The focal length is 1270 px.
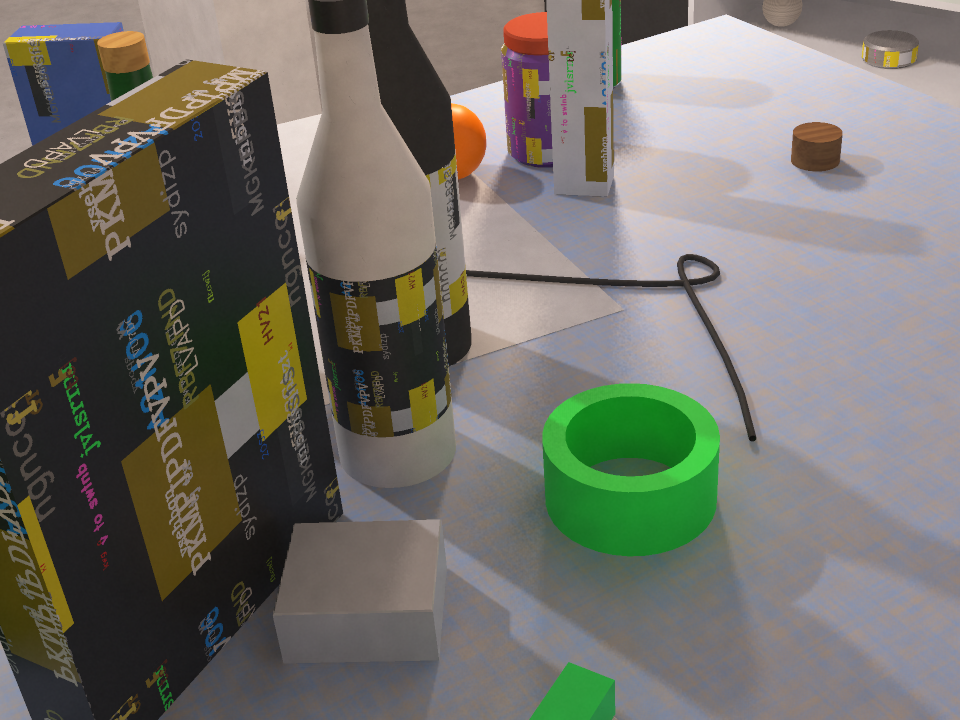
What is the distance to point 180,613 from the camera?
2.135ft

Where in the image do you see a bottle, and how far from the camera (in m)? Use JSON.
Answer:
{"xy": [373, 269], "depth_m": 0.706}

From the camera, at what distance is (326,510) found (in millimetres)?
758

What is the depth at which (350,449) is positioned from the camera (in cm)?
79.0

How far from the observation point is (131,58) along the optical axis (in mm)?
819

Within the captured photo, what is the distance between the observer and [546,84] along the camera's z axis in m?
1.099

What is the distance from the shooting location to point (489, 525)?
75.9 centimetres

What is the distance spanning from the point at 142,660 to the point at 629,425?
1.057 feet

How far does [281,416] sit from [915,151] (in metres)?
0.690

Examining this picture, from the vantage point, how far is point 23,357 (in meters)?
0.517

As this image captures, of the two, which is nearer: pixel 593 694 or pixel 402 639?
pixel 593 694

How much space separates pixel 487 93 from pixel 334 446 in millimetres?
580

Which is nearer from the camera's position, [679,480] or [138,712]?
[138,712]

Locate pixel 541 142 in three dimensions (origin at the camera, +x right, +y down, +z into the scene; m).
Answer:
(0.055, -0.193, 1.130)

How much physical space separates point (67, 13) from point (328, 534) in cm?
361.1

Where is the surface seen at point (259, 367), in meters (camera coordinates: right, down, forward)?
(-0.115, 0.004, 0.665)

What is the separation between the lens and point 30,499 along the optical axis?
538mm

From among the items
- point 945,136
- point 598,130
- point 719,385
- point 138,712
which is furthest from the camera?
point 945,136
